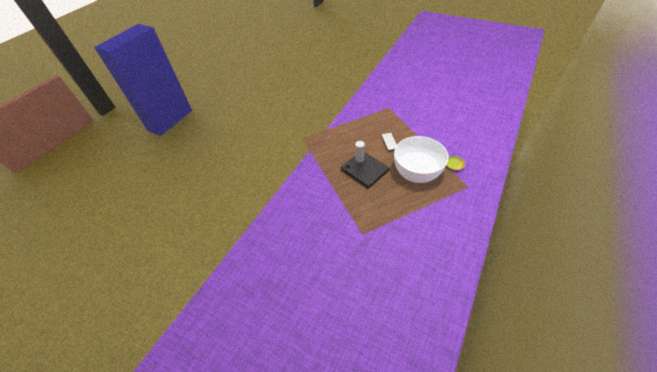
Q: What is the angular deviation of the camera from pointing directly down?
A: 40 deg.
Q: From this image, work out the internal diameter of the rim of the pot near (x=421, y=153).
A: 139 mm.
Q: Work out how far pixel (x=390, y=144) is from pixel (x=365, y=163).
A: 114 mm.
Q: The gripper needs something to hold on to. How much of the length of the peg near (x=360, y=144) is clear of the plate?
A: 61 mm.
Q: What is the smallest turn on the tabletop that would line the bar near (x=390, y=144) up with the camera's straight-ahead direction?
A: 6 deg.
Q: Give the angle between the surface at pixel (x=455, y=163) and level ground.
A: 1 deg.
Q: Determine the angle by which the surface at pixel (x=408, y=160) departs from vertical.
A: 90 deg.
